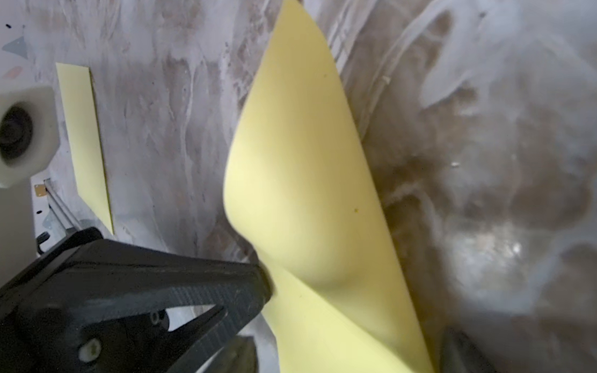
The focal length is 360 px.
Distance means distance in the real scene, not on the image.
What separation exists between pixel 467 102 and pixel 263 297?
12.0 cm

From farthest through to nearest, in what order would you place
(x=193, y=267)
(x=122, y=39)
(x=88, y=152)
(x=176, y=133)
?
(x=88, y=152) > (x=122, y=39) > (x=176, y=133) > (x=193, y=267)

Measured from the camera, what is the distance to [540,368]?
0.257 ft

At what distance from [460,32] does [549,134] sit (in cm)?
2.8

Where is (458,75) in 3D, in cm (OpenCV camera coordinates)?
(3.7, -2.4, 7.7)

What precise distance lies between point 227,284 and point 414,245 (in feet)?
0.294

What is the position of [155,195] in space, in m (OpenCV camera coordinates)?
(-0.094, 0.004, 0.262)

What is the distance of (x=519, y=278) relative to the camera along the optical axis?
0.254ft

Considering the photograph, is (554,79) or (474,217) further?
(474,217)

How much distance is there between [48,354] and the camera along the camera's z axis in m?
0.147

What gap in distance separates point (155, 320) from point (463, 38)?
171 mm

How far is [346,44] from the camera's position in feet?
0.333

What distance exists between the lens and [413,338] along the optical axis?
3.89 inches

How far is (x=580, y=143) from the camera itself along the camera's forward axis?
2.42 inches

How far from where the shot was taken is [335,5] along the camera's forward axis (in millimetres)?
101

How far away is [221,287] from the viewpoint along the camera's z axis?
0.161 m

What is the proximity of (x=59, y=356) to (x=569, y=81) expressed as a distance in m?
0.176

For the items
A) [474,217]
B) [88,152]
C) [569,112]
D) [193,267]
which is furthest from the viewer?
[88,152]

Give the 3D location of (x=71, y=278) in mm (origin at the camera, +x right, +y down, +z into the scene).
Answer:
(-82, 31, 152)

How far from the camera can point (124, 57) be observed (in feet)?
0.831

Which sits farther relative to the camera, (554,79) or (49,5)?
(49,5)

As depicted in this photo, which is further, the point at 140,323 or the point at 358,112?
the point at 140,323

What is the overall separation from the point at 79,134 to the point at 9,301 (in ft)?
0.963
